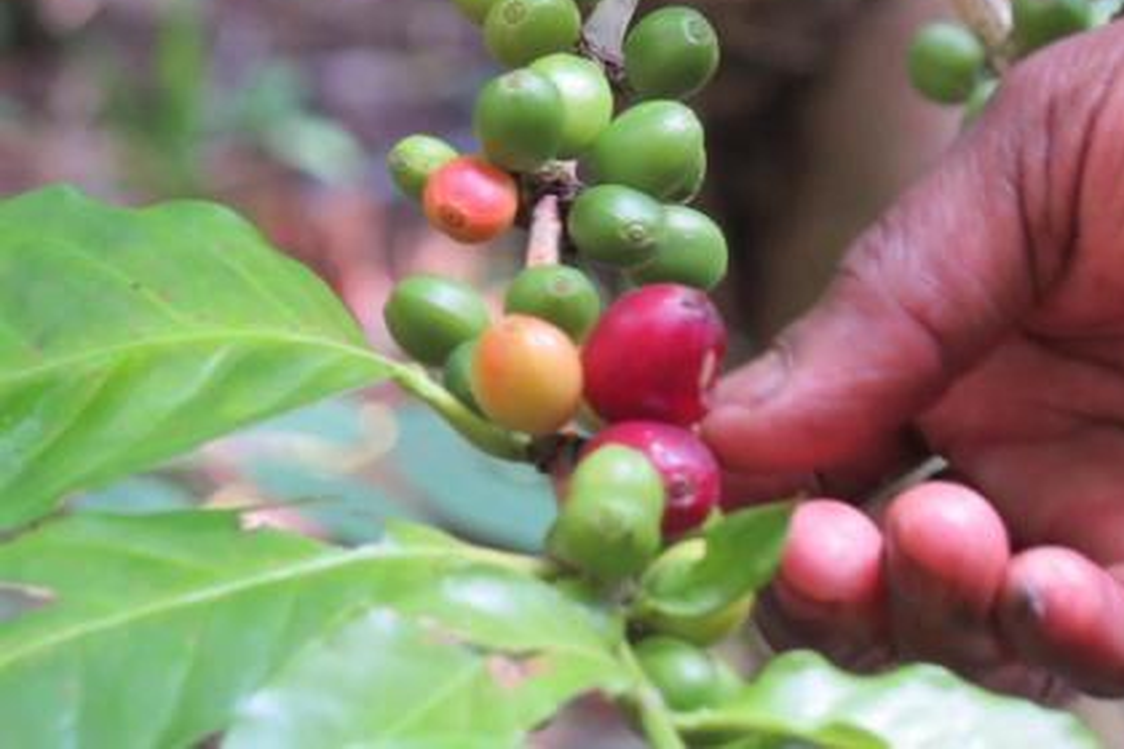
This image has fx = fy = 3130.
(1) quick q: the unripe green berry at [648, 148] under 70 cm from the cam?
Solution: yep
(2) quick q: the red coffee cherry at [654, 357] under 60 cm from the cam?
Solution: yep
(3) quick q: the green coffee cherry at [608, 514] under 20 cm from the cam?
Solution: nope
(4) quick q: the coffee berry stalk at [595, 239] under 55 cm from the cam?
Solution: yep
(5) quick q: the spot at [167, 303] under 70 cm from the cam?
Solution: yep
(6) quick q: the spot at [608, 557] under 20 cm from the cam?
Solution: nope
